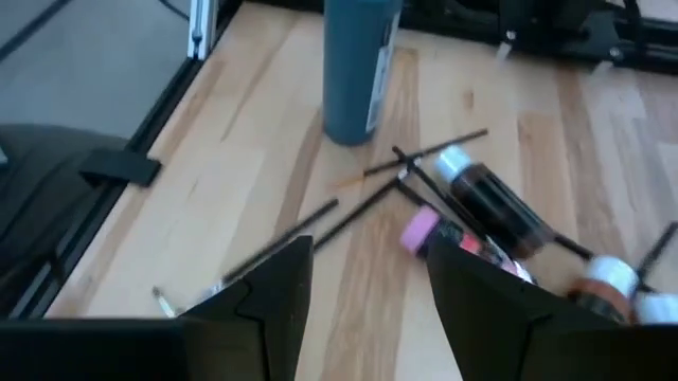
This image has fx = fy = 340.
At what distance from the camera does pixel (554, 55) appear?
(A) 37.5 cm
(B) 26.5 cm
(A) 37.5 cm
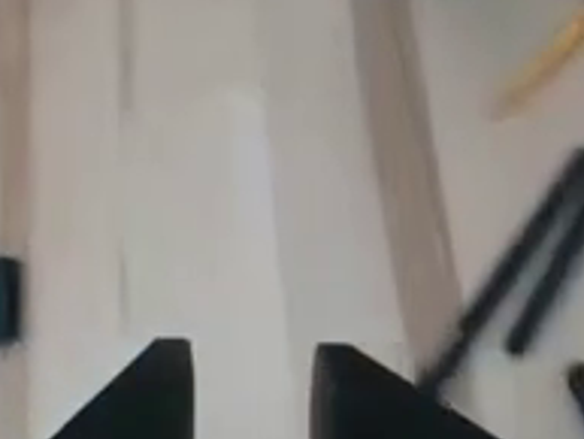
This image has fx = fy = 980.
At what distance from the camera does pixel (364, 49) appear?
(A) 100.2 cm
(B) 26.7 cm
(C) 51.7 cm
(B) 26.7 cm
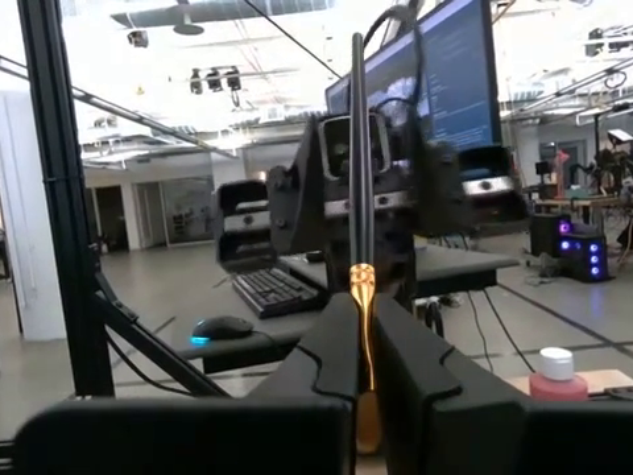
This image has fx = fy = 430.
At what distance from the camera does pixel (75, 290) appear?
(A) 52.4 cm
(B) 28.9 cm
(A) 52.4 cm
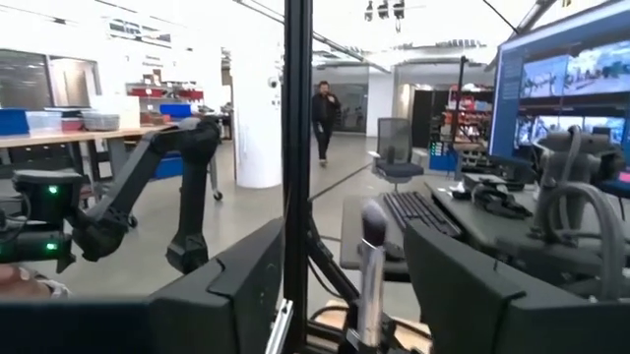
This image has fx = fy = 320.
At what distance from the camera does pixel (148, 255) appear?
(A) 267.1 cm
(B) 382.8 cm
(A) 267.1 cm
